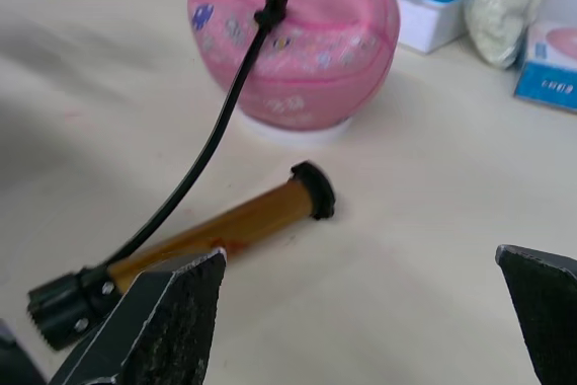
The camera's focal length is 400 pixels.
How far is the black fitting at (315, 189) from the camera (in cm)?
28.7
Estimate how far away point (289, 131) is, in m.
0.35
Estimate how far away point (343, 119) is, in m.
0.34
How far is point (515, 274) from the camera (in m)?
0.09
